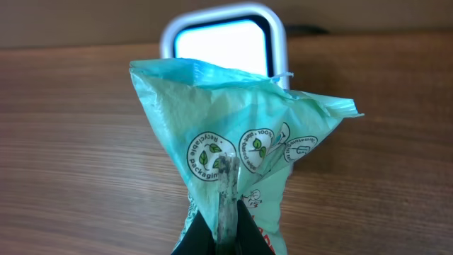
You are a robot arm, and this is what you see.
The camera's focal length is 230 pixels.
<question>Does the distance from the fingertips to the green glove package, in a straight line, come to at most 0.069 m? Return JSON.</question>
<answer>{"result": true}</answer>
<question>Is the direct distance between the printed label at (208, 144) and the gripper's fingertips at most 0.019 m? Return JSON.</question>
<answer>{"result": false}</answer>
